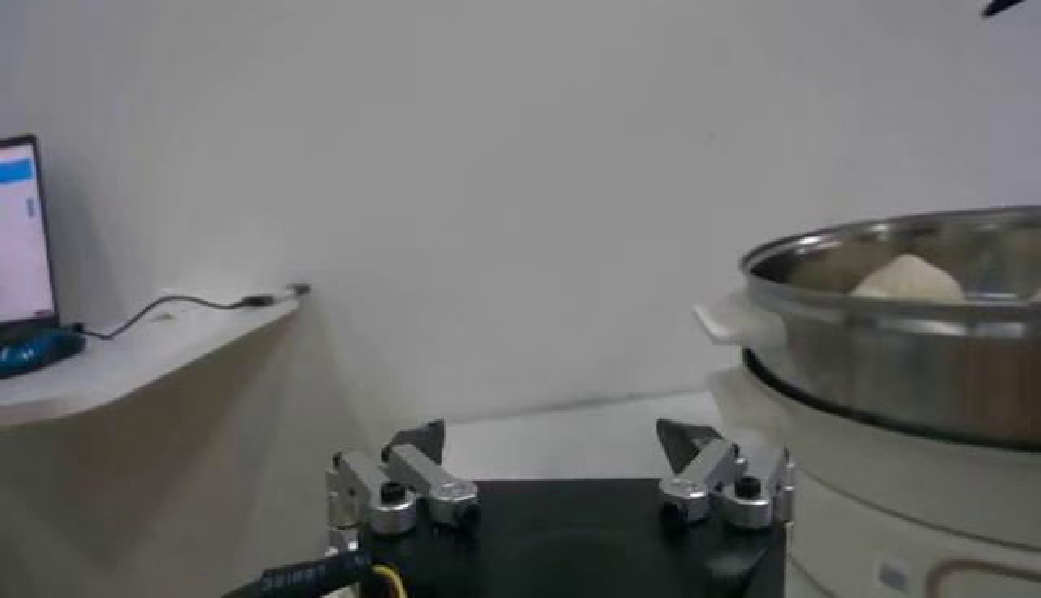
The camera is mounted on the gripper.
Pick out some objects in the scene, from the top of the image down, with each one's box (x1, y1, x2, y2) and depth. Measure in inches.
1. laptop: [0, 135, 59, 346]; 26.5 in
2. white electric steamer pot: [695, 208, 1041, 598]; 10.8 in
3. white steamed bun: [851, 254, 965, 301]; 16.1 in

